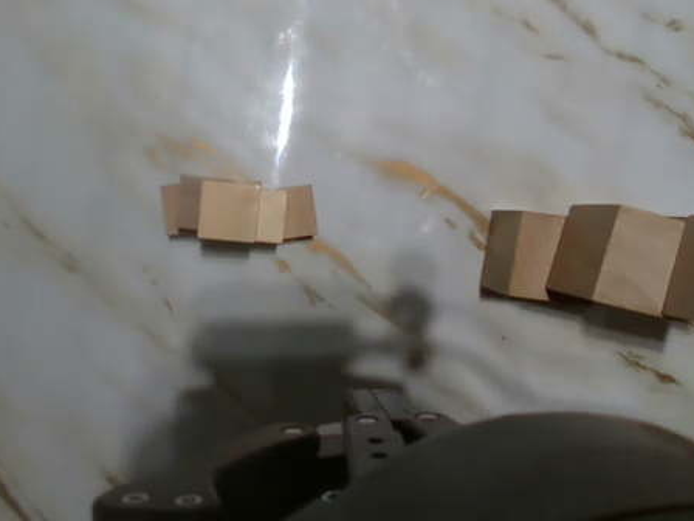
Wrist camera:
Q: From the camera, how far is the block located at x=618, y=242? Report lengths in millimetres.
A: 339 mm
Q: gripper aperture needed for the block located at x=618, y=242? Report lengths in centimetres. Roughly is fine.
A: 6 cm
